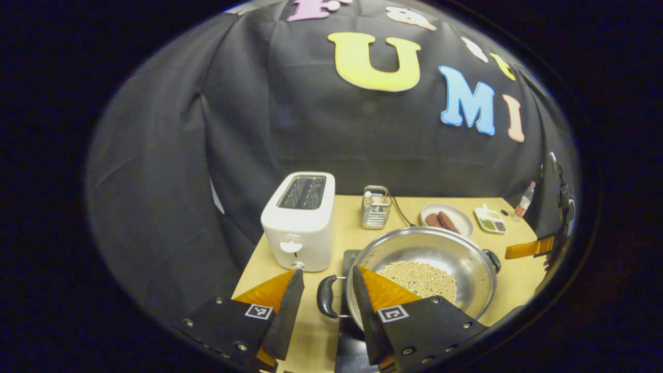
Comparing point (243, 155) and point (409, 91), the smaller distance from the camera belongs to point (409, 91).
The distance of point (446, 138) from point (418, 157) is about 17.0 cm.
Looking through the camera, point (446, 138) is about 54.3 cm away.
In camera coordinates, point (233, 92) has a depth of 46.0 cm.
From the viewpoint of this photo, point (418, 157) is 59.5 cm away.
